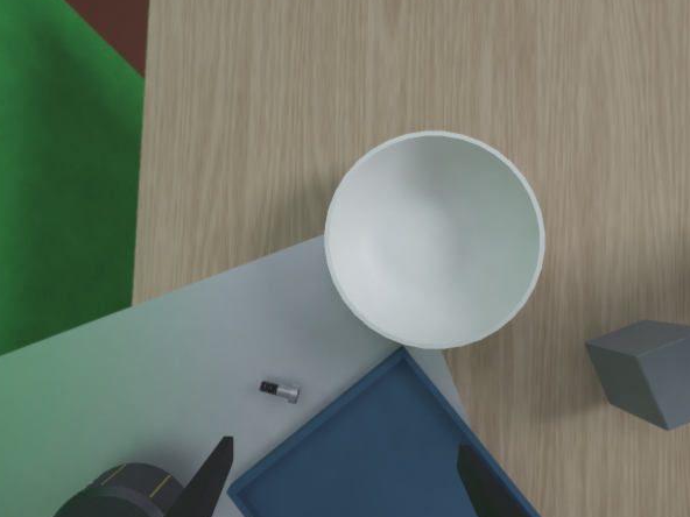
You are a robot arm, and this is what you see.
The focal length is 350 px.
What depth does the camera see the cube at column 656, row 370 at (cm)?
20.3cm
Measured from the camera, is point column 543, row 459 farther than the can at column 115, row 507?
Yes
i need the depth for the bolt at column 281, row 390
In cm, please.
23.8cm
how far away is the bowl at column 434, row 240 from the camera in this shot
In cm, please.
25.0cm
